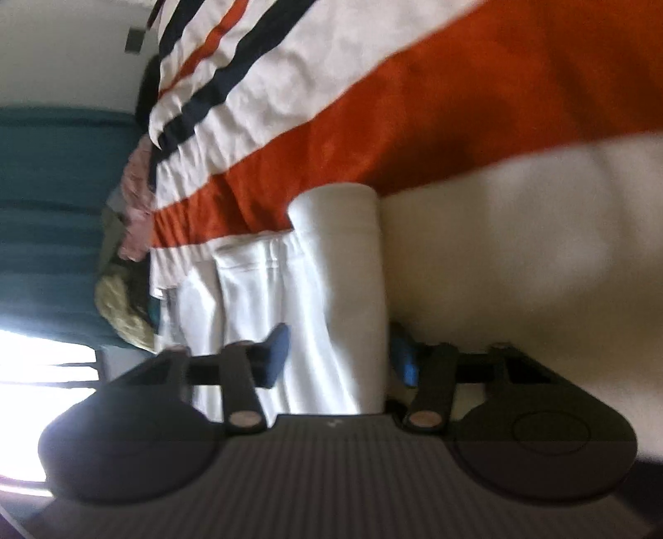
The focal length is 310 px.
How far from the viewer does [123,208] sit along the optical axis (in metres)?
1.19

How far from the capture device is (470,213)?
12.1cm

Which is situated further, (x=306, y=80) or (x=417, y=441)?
(x=306, y=80)

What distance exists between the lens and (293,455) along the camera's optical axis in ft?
0.15

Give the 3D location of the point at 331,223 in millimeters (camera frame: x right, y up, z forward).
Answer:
(-3, 15, 130)

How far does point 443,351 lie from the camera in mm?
91

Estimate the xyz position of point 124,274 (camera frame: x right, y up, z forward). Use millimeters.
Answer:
(-987, -73, 1183)

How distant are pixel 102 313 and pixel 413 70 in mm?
1715

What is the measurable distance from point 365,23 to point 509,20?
0.11 meters

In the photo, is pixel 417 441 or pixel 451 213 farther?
pixel 451 213

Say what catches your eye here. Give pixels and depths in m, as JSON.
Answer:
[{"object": "striped bedspread", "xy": [414, 103], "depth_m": 0.140}, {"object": "trousers", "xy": [339, 257], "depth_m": 0.128}]

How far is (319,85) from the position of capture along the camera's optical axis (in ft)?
0.69

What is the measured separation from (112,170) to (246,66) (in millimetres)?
1671

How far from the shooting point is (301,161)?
0.758 ft

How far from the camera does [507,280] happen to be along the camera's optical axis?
0.11m

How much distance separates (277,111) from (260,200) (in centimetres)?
8.5

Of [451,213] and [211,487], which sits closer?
[211,487]

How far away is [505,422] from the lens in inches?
1.97
